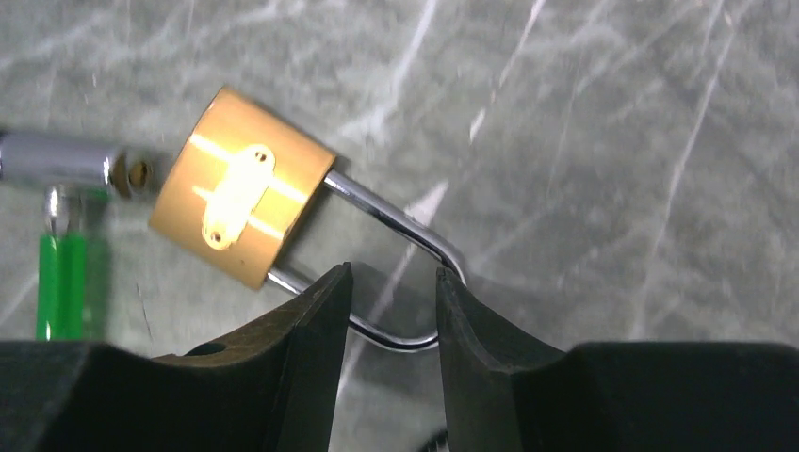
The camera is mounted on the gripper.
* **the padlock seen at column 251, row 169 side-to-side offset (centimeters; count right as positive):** -4.6
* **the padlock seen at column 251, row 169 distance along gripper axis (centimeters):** 1.9
